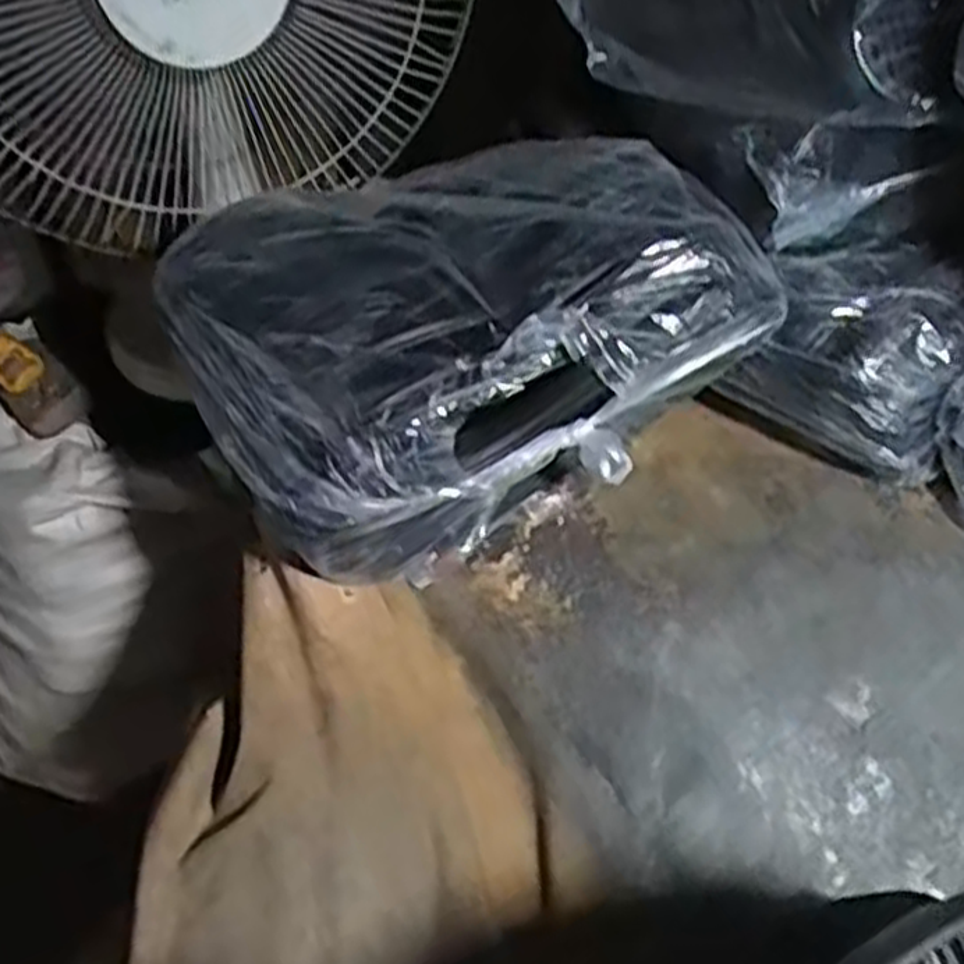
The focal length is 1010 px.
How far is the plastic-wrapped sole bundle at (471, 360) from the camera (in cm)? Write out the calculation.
Edges: (219, 451), (716, 198)
True span ~ 31.0 cm
Apparent span = sqrt((716 - 219)**2 + (451 - 198)**2) = 558 px
Depth = focal length * true span / apparent span = 1010 * 31.0 / 558 = 56.1 cm
